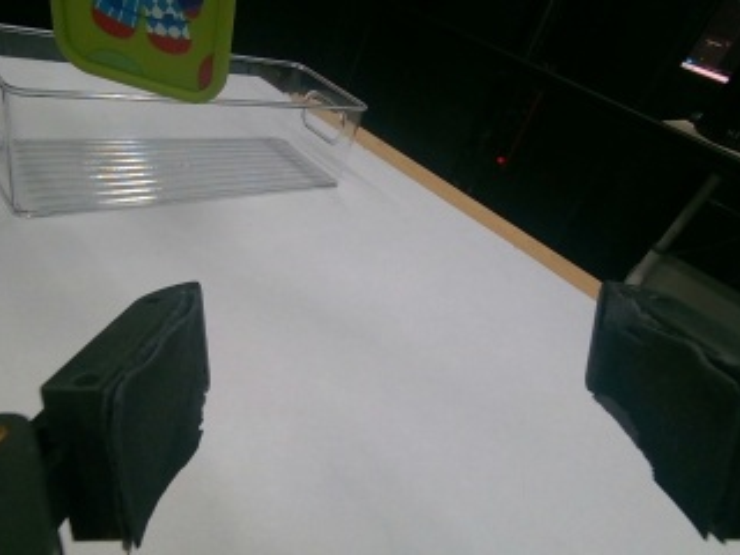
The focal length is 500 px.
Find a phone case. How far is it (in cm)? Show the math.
Position in the image: (146, 42)
Endpoints: (63, 50), (230, 50)
Apparent span = 230 - 63 = 167 px
Physical span: about 7.4 cm
Distance from the camera = focal length * physical span / apparent span = 500 * 7.4 / 167 = 22.2 cm
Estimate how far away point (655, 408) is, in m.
0.074
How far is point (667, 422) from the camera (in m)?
0.072
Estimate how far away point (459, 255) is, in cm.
41.4
